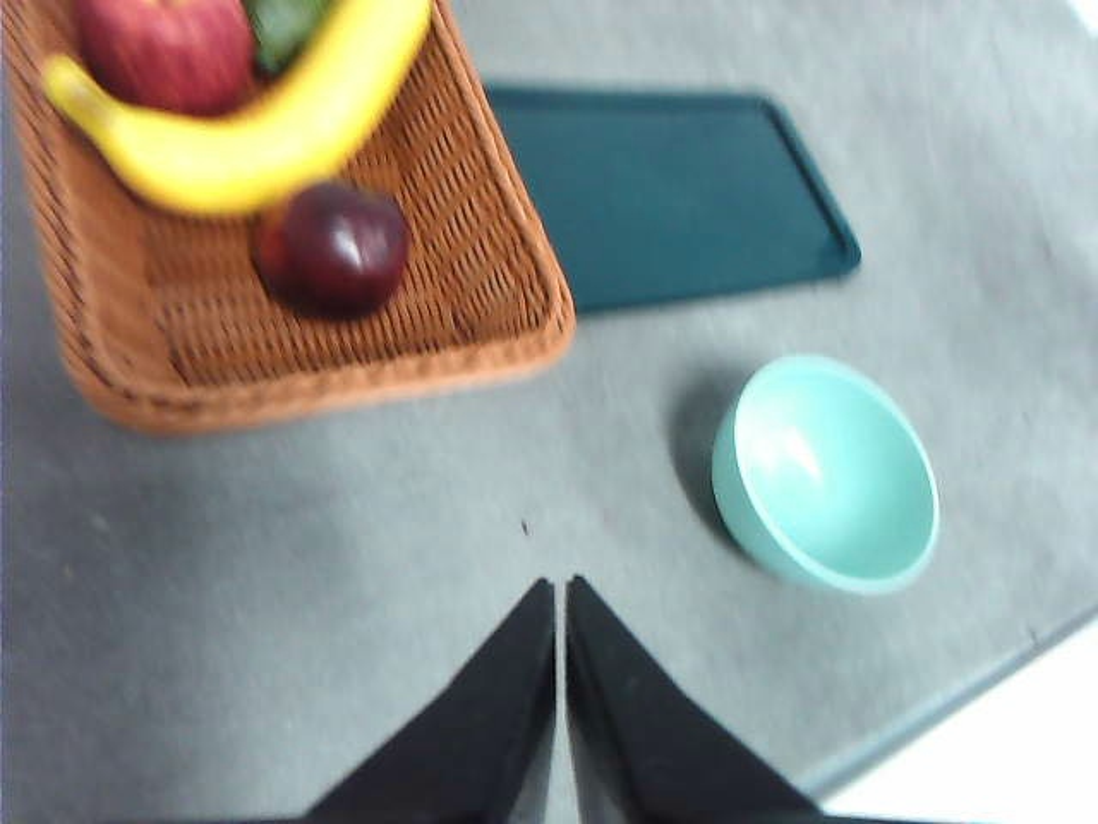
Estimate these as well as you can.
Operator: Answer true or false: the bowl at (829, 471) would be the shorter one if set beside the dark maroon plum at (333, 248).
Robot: false
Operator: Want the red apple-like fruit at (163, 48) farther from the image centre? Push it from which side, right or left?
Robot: right
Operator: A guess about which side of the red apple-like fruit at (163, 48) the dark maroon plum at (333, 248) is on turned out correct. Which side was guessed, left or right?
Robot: right
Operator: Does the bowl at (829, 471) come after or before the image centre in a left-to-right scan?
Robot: after
